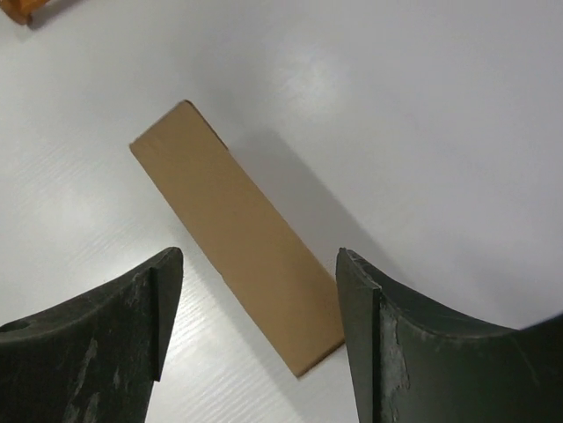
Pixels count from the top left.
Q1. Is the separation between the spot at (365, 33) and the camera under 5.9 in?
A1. No.

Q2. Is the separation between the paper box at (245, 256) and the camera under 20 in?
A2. Yes.

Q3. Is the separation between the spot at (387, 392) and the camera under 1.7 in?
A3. No.

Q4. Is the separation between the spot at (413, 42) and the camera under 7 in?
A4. No.

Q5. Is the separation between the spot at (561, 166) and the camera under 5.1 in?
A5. No.

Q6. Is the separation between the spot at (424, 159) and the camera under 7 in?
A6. No.

